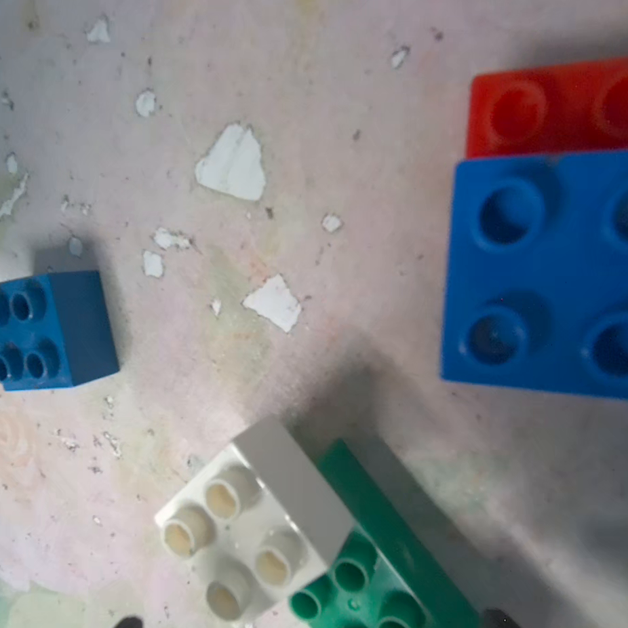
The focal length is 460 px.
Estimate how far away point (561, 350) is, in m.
0.068
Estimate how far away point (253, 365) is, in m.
0.134
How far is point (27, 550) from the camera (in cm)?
19.6
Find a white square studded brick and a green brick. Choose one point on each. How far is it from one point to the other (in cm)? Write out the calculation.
White square studded brick: at (256, 522), depth ≈ 10.3 cm
Green brick: at (386, 601), depth ≈ 11.2 cm
Difference in the image plane ≈ 3.8 cm
Depth difference = 11.2 - 10.3 = 0.9 cm
Distance = √(difference in the image plane² + depth difference²) = √(3.8² + 0.9²) = 3.9 cm
